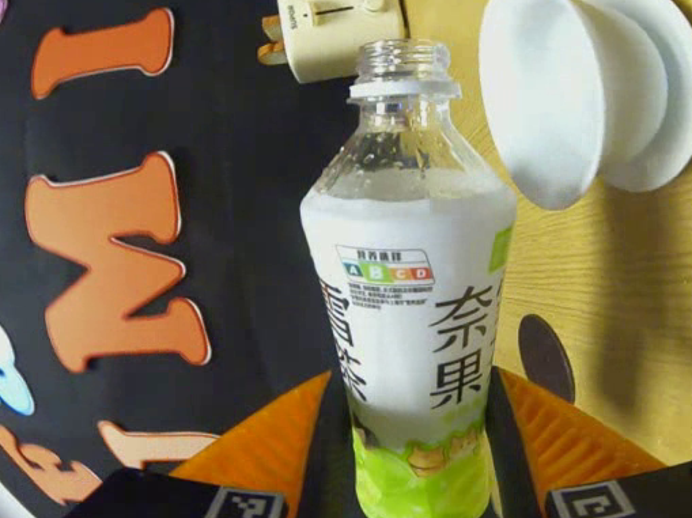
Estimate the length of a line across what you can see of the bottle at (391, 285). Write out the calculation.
Physical size ≈ 4.4 cm
Edges: (320, 279), (500, 295)
Size in the image = √((500 − 320)² + (295 − 279)²) = 181 px
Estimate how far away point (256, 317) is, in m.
0.58
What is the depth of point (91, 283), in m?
0.54
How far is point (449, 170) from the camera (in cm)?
9.6
